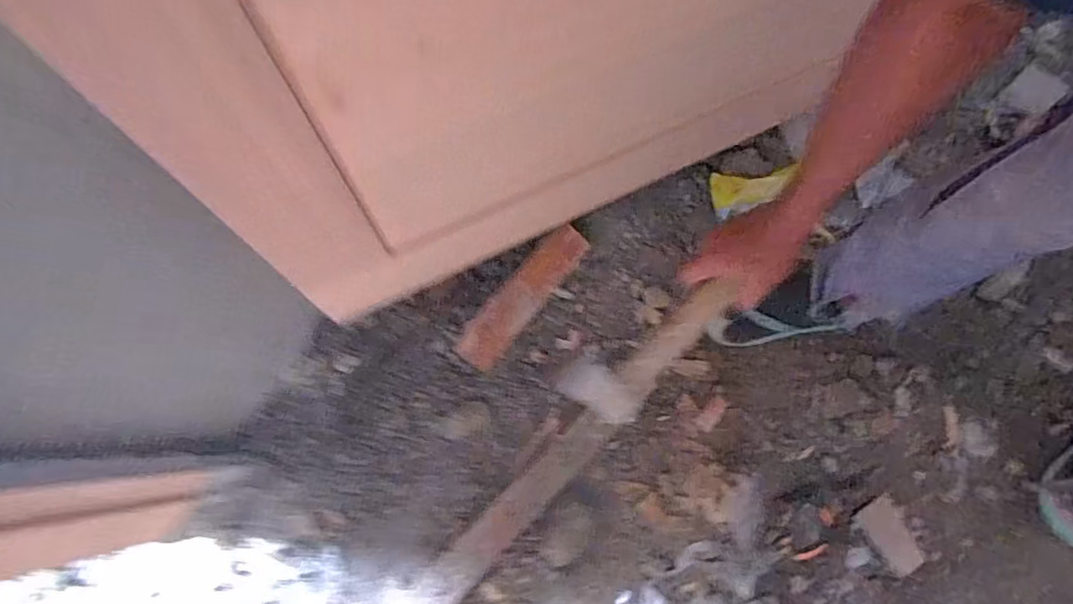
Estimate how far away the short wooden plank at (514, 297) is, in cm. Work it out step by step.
Opposite edges: (576, 229), (467, 362)
Real span ≈ 29.4 cm
Span in pixels = √((576 - 467)² + (362 - 229)²) = 172 px
Focal length ≈ 550 px
Distance = focal length × real span / span in pixels = 550 × 29.4 / 172 = 94.0 cm
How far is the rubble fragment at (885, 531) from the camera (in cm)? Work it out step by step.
Opposite edges: (868, 503), (916, 570)
Real span ≈ 12.7 cm
Span in pixels = √((916 - 868)² + (570 - 503)²) = 82 px
Distance = focal length × real span / span in pixels = 550 × 12.7 / 82 = 85.2 cm
